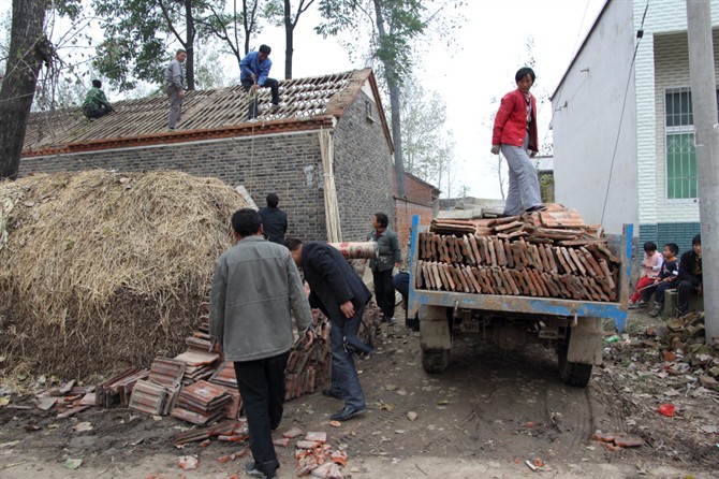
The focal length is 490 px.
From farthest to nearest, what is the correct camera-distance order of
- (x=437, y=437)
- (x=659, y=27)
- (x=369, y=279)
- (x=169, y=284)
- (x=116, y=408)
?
(x=369, y=279), (x=659, y=27), (x=169, y=284), (x=116, y=408), (x=437, y=437)

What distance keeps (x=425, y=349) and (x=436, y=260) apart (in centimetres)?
109

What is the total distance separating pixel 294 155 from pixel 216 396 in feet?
21.7

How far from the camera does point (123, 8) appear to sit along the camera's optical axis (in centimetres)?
2050

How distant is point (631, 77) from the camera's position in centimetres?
935

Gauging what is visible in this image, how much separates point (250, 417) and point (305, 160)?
7.35m

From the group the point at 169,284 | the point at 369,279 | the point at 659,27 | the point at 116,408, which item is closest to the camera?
the point at 116,408

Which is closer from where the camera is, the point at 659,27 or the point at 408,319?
the point at 408,319

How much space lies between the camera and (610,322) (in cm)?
729

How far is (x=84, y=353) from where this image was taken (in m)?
5.62

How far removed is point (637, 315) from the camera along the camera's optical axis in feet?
26.2

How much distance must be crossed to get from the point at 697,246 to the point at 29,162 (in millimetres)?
14419

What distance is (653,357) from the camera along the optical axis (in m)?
5.96

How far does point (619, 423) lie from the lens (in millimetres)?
4145

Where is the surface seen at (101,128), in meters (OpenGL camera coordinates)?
(-6.66, 2.86, -12.73)

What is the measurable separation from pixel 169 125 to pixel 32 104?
3.21 meters

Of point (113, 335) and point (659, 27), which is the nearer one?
point (113, 335)

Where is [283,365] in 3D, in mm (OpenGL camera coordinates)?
(-551, -919, -3598)

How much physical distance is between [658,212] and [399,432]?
772cm

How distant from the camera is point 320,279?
433cm

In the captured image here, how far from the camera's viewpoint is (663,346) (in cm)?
615

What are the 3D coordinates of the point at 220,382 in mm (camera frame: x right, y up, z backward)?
(-1339, -1380, -4758)

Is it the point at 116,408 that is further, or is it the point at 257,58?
the point at 257,58
